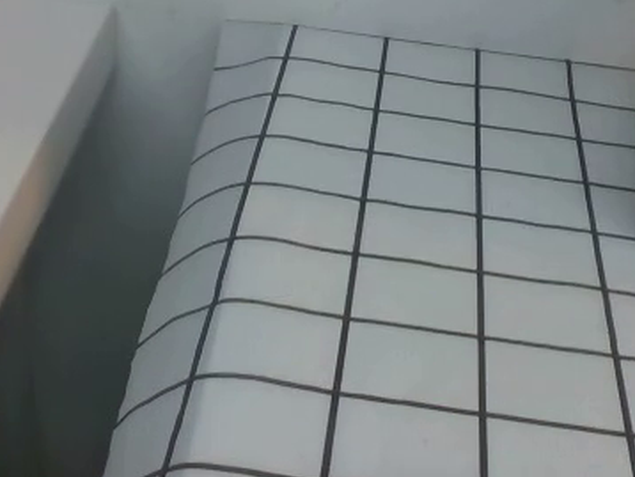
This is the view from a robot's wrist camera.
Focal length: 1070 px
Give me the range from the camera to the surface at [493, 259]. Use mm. 444mm
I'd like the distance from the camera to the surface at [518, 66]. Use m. 0.596m
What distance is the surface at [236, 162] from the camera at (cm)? 49.2cm
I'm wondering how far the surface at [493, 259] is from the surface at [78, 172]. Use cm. 31.6cm
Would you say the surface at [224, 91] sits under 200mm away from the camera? no
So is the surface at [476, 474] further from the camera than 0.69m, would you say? no
